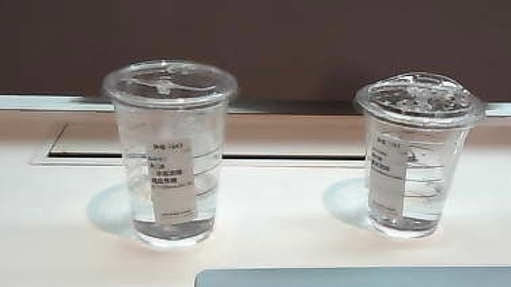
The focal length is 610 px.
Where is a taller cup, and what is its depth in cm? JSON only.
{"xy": [170, 102], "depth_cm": 41.4}
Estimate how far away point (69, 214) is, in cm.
51.5
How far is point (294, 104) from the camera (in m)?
0.750
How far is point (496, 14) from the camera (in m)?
0.705
